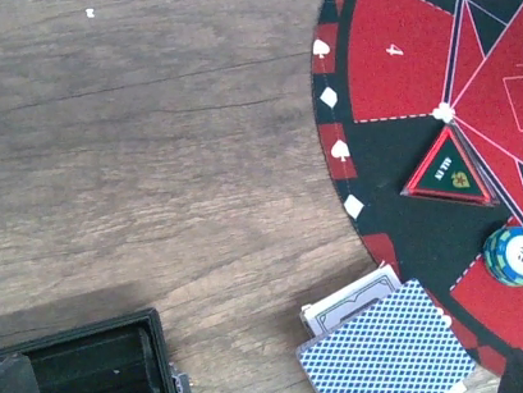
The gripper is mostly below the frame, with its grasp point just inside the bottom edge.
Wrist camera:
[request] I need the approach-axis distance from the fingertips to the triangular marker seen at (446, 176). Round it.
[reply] 26 centimeters forward.
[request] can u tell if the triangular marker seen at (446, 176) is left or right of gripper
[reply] Should be right.
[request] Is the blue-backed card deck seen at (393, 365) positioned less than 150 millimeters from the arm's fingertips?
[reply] no
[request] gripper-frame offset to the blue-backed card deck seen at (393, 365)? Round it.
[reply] You'd move 7 centimeters right, 13 centimeters down and 15 centimeters forward.
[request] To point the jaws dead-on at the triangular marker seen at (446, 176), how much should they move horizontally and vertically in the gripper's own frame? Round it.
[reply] The alignment correction needed for the triangular marker seen at (446, 176) in the gripper's own frame is 13 centimeters right and 6 centimeters down.
